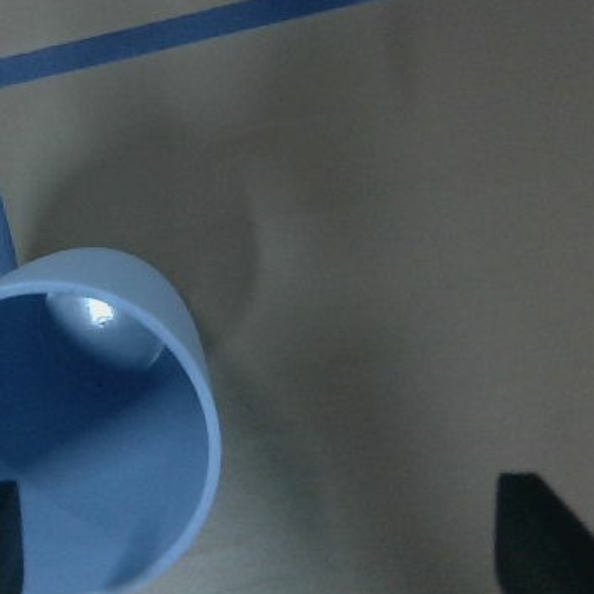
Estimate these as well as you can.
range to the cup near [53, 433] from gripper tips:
98 mm
